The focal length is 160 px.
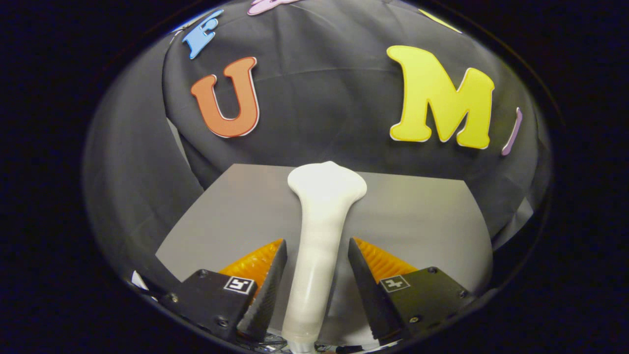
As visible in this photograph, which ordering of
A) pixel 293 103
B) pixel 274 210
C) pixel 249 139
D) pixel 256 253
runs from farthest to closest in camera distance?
pixel 249 139 → pixel 293 103 → pixel 274 210 → pixel 256 253

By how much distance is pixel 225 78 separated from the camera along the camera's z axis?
0.33 meters

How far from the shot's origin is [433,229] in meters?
0.15

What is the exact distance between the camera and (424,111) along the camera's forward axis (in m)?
0.28

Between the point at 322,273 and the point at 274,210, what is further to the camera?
the point at 274,210

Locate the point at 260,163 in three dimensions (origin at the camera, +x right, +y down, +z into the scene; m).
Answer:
(-0.208, -0.063, 0.532)

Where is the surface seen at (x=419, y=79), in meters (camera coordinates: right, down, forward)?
(0.233, -0.264, 0.230)

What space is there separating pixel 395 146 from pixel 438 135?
0.447 ft

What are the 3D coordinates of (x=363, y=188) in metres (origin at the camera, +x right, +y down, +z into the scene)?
(0.060, 0.014, 0.206)

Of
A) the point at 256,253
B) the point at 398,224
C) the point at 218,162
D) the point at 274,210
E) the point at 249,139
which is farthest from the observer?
the point at 218,162

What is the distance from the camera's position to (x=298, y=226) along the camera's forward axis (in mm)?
170

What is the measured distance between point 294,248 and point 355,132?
35.0 centimetres

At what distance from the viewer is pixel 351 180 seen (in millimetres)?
207

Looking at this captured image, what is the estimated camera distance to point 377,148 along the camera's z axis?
1.300 feet

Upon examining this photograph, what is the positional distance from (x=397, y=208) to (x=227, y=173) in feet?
0.98

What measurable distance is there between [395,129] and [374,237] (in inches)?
12.39

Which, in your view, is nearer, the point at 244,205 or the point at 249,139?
the point at 244,205

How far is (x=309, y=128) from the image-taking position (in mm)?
417

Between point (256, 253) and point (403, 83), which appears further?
point (403, 83)

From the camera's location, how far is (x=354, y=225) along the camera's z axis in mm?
170

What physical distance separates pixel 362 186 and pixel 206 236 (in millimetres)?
220

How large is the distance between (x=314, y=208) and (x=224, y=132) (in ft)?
1.66

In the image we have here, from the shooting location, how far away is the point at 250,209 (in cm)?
19.1
